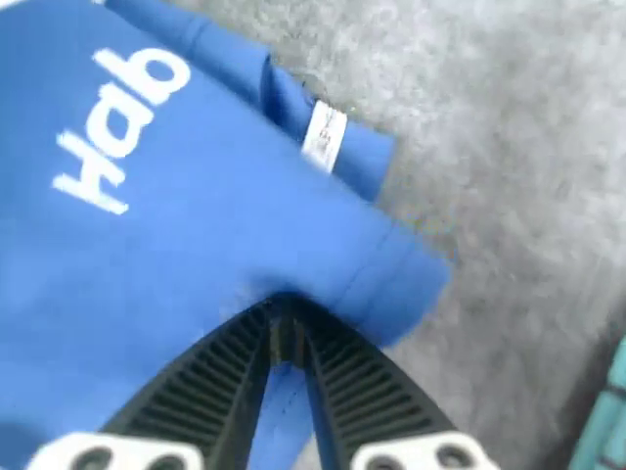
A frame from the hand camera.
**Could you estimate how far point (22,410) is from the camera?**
127 millimetres.

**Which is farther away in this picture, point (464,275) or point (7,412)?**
Point (464,275).

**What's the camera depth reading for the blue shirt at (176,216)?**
121 millimetres.

